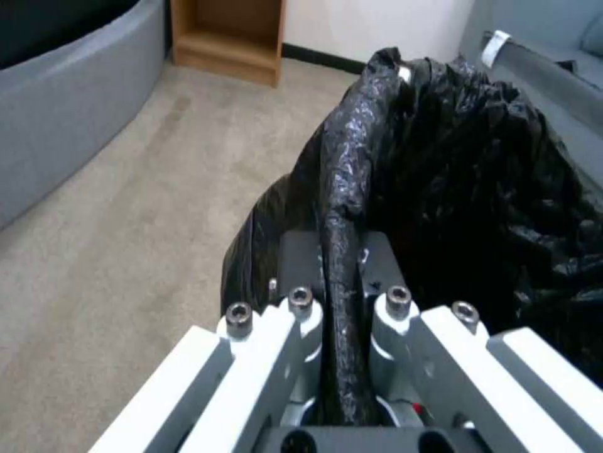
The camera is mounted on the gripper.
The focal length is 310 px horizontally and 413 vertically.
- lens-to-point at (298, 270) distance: 0.10 metres
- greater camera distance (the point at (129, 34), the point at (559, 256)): The point at (129, 34)
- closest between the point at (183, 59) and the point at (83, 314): The point at (83, 314)
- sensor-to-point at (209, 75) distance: 1.16 metres
